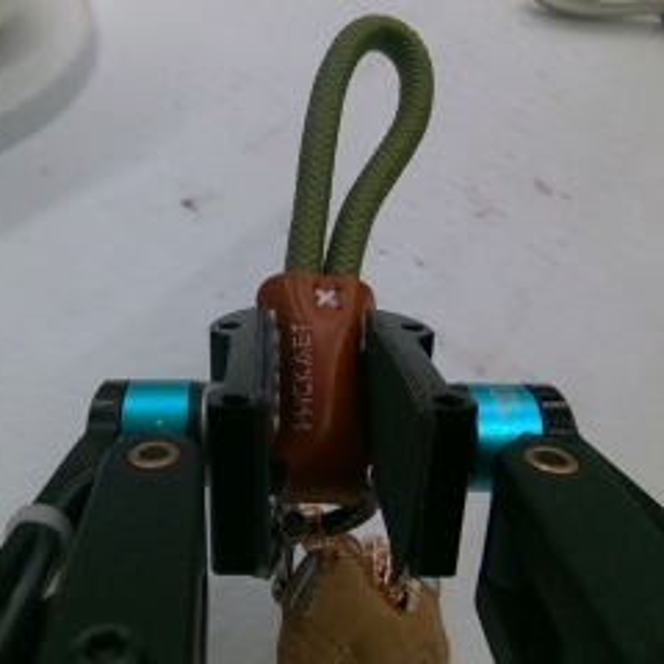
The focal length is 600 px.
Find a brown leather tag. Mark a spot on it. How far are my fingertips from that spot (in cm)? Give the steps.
Where the fingertips would meet: at (308, 372), depth: about 11.4 cm
Brown leather tag: at (319, 302), depth: about 11.0 cm
Forward = object depth - fingertip depth = 11.0 - 11.4 = -0.4 cm
Right of the fingertips: about 0.2 cm
Down from the fingertips: about -1.3 cm
Total distance = sqrt(forward^2 + right^2 + down^2) = sqrt((-0.4)^2 + 0.2^2 + (-1.3)^2) = 1.4 cm
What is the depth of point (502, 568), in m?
0.073
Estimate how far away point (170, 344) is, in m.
0.195
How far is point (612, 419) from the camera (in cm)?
19.2
